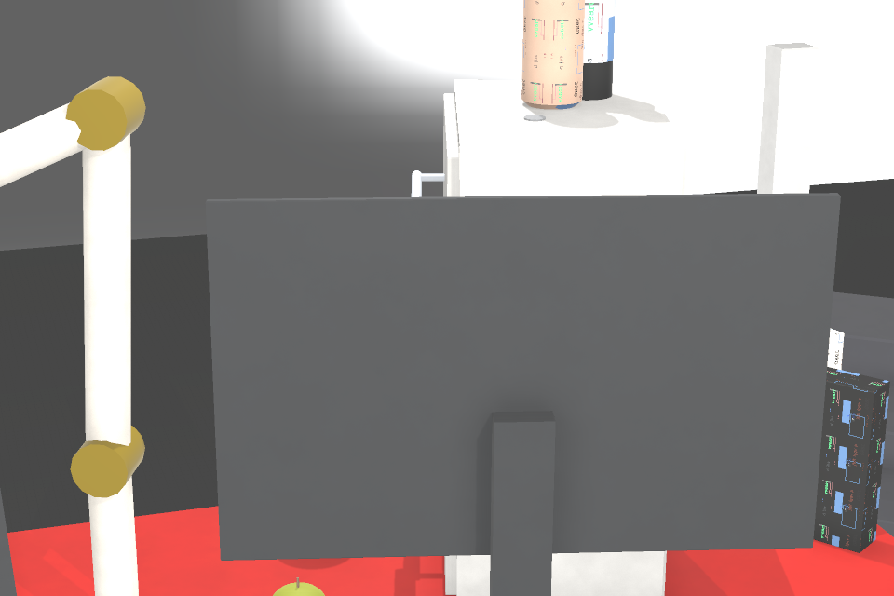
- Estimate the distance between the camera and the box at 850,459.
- roughly 187cm
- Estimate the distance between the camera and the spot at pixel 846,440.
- roughly 187cm
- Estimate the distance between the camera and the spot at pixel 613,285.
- roughly 151cm
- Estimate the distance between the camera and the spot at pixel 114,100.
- roughly 150cm
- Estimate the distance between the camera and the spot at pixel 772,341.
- roughly 154cm
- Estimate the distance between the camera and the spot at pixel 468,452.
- roughly 156cm
